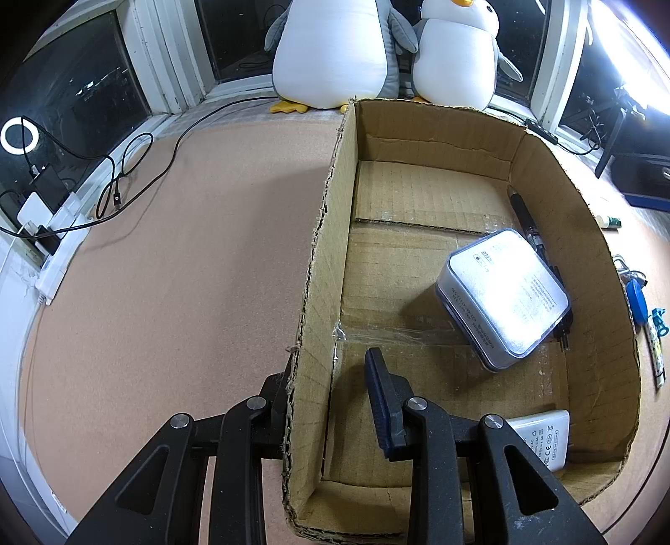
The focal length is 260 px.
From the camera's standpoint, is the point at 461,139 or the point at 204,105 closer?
the point at 461,139

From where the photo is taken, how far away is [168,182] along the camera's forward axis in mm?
238

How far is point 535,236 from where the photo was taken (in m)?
0.15

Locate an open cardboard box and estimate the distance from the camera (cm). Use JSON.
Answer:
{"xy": [323, 235], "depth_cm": 10.5}

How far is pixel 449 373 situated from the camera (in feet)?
0.41

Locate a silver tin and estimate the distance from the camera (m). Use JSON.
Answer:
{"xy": [504, 293], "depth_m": 0.116}

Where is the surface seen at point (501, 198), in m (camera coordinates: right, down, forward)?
(0.146, -0.077, 0.185)

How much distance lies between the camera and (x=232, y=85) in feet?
1.23

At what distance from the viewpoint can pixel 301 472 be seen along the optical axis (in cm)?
7.1

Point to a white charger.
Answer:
(542,437)

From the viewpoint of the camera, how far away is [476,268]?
125mm

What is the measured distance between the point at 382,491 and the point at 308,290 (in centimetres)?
10.4

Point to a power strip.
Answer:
(54,260)

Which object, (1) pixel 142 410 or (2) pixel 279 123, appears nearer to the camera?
(1) pixel 142 410

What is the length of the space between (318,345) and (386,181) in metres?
0.15

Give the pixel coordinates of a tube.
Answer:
(637, 293)

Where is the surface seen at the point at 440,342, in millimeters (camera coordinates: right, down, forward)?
(57, 32, 133)

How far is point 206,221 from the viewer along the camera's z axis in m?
0.20

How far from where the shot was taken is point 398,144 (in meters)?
0.20

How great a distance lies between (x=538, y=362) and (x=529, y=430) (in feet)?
0.17

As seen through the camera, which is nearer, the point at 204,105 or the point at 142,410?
the point at 142,410

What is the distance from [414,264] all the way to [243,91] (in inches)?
18.96

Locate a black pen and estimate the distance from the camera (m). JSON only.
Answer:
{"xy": [529, 226], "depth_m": 0.157}
